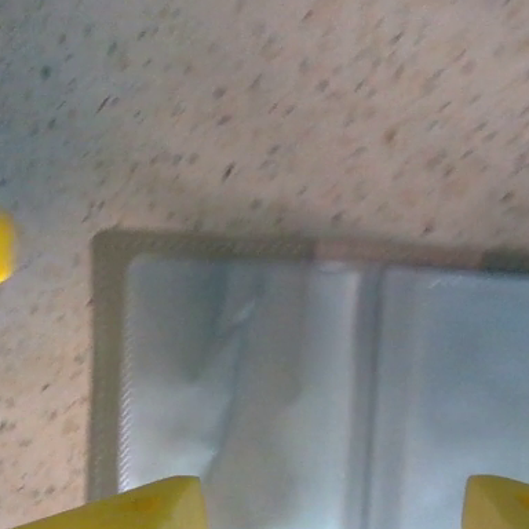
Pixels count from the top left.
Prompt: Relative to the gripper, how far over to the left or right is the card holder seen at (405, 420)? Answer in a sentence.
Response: That's 1.9 centimetres right.

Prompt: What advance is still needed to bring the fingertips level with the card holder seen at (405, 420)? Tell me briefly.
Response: 4.0 centimetres.

